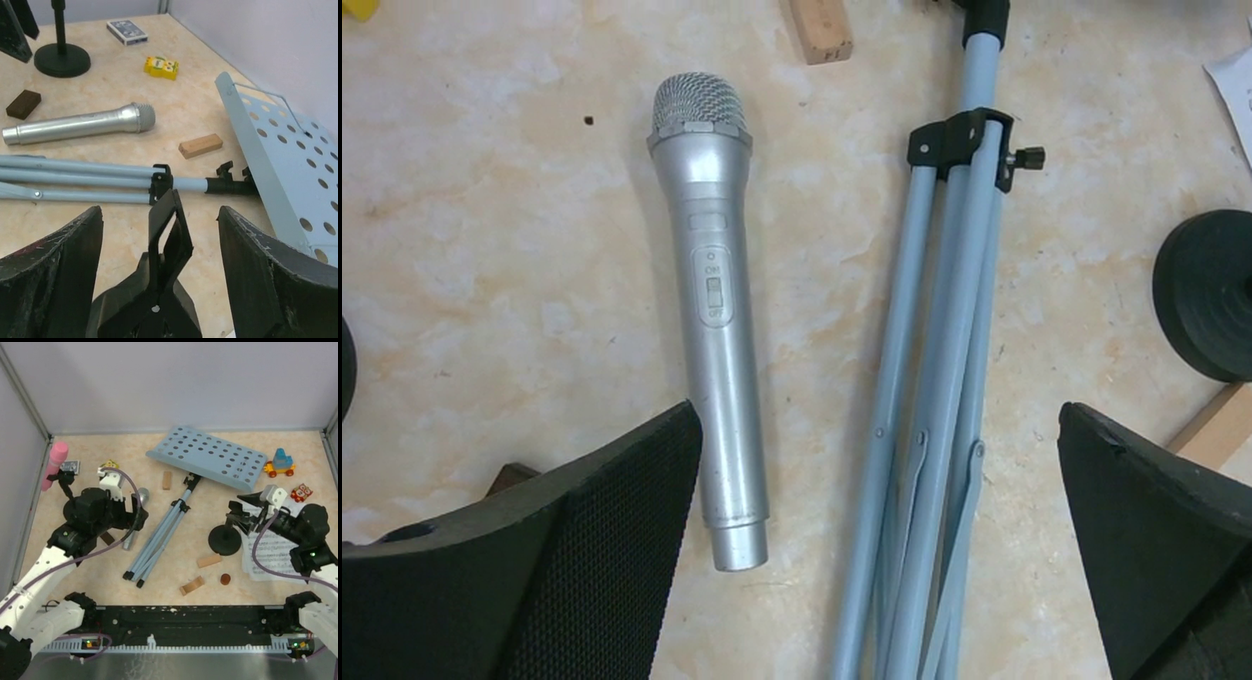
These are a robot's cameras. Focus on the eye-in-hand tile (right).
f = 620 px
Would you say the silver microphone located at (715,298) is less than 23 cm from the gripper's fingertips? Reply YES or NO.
YES
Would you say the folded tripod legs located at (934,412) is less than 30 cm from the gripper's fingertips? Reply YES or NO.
YES
